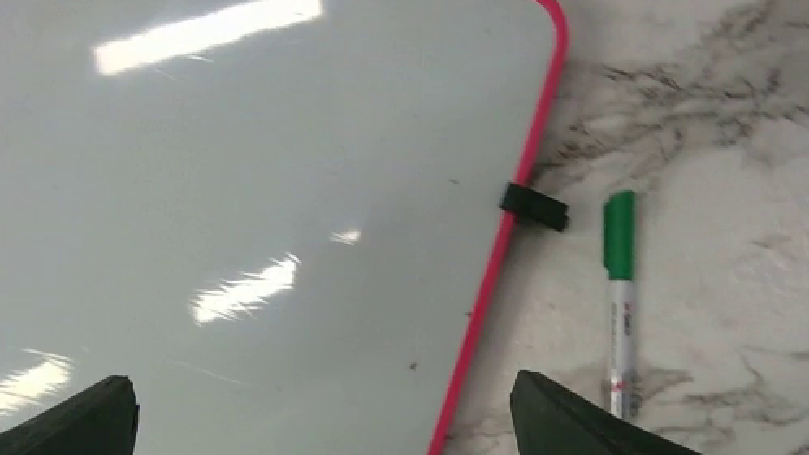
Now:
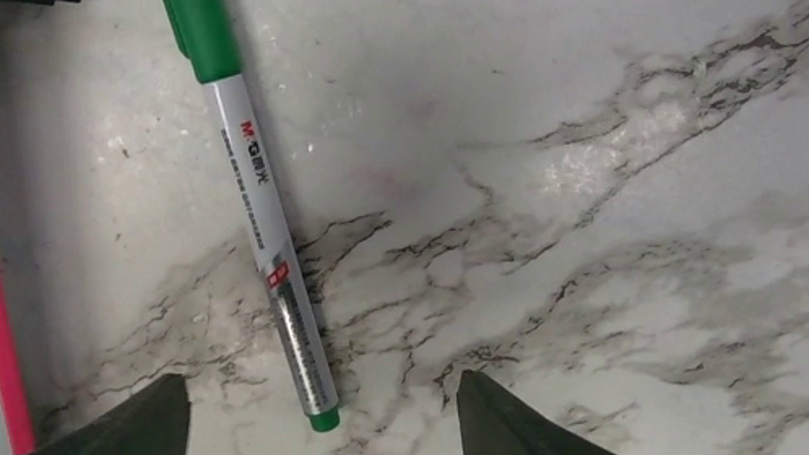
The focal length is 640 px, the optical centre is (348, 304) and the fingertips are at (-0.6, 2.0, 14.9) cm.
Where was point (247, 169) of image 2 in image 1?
[620, 326]
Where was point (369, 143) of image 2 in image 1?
[691, 332]
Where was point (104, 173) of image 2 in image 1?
[536, 313]
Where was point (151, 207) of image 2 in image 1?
[554, 336]
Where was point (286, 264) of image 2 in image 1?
[625, 382]
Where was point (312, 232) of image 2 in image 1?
[642, 372]
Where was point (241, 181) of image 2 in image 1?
[614, 330]
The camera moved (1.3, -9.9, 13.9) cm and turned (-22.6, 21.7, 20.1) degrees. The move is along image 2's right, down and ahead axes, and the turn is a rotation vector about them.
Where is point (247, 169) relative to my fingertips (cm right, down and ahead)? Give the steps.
Match in image 1: (620, 326)
Lens distortion: small
Corrected for the turn = (620, 326) rotated by (22.6, -21.7, -20.1) degrees = (322, 18)
Disparity in y = 18 - 169 = -151 px
Pixels from centre = 18 - 304 = -286 px
Depth = (focal length * move down - pixels from centre * move ahead) / disparity = (640 * (-9.9) - (-286) * 13.9) / (-151) = (-6336 - (-3975.4)) / (-151) = -2360.6 / (-151) = 15.6 cm
Right of the camera = (x - centre x) * depth / focal length = (247 - 348) * 15.6 / 640 = -2.5 cm
Down from the camera = (y - centre y) * depth / focal length = (169 - 304) * 15.6 / 640 = -3.3 cm
Offset = (right, down, depth) - fingertips = (-2.5, -3.3, 15.6) - (-0.6, 2.0, 14.9) = (-1.9, -5.3, 0.7) cm
Would the fingertips close on that exact spot? no
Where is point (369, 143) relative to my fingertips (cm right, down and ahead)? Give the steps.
Match in image 1: (691, 332)
Lens distortion: small
Corrected for the turn = (691, 332) rotated by (22.6, -21.7, -20.1) degrees = (385, 6)
Disparity in y = 6 - 143 = -137 px
Pixels from centre = 6 - 304 = -298 px
Depth = (focal length * move down - pixels from centre * move ahead) / disparity = (640 * (-9.9) - (-298) * 13.9) / (-137) = (-6336 - (-4142.2)) / (-137) = -2193.8 / (-137) = 16.0 cm
Right of the camera = (x - centre x) * depth / focal length = (369 - 348) * 16.0 / 640 = 0.5 cm
Down from the camera = (y - centre y) * depth / focal length = (143 - 304) * 16.0 / 640 = -4.0 cm
Offset = (right, down, depth) - fingertips = (0.5, -4.0, 16.0) - (-0.6, 2.0, 14.9) = (1.1, -6.0, 1.1) cm
Would the fingertips close on that exact spot? no
